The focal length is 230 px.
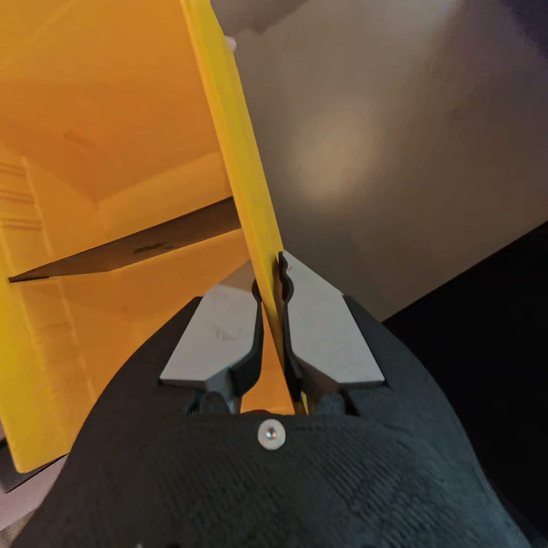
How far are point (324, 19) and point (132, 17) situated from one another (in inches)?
8.82

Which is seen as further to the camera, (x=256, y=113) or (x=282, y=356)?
(x=256, y=113)

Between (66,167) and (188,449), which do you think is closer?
(188,449)

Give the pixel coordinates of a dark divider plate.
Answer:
[142,246]

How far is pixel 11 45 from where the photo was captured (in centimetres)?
15.2

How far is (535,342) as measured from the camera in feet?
0.724

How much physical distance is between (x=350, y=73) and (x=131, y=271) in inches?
12.75

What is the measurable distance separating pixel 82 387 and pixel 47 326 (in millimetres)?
61

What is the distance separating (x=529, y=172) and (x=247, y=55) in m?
0.333

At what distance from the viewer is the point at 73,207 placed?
226mm

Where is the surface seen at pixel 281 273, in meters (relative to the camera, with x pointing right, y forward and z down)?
(0.004, 0.125, 0.000)

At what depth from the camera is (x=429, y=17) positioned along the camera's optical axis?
0.246 metres

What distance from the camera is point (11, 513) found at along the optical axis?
0.531 m

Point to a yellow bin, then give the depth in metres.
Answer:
(98,124), 0.212 metres

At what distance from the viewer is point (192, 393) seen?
0.202 ft

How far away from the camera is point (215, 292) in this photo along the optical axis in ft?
0.319

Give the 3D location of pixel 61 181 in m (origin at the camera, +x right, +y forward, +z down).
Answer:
(-0.206, 0.222, -0.090)

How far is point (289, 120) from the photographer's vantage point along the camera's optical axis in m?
0.268

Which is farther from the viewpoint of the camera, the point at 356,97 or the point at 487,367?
the point at 356,97
